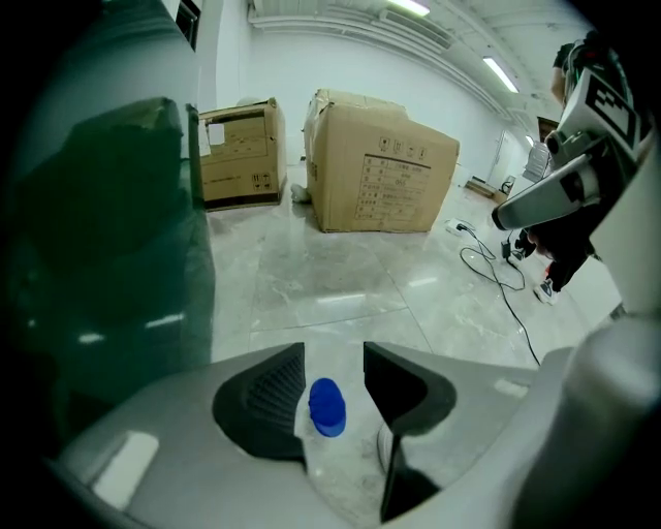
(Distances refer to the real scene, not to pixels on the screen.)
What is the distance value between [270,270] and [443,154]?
0.74m

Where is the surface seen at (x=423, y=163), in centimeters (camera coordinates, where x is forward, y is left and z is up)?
(46.1, -33.3, 37.7)

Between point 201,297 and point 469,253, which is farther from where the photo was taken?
point 469,253

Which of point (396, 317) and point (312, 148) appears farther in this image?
point (312, 148)

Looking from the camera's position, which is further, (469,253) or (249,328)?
(469,253)

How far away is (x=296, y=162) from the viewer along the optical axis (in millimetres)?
2062

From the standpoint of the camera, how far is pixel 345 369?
0.876 feet

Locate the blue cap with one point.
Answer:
[326,405]

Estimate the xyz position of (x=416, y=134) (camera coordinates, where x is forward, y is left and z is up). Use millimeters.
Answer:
(391, -281, 442)

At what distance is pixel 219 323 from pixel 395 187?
2.234 feet

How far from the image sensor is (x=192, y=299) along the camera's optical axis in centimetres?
22.5

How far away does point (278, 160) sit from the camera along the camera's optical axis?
0.69m

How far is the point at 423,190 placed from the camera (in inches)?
21.12

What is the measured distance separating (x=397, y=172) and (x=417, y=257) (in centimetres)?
32.2

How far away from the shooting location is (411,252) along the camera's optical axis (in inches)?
22.45

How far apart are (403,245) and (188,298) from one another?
67.8cm

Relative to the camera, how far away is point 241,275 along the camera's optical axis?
0.41 meters

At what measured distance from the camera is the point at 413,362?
70 millimetres
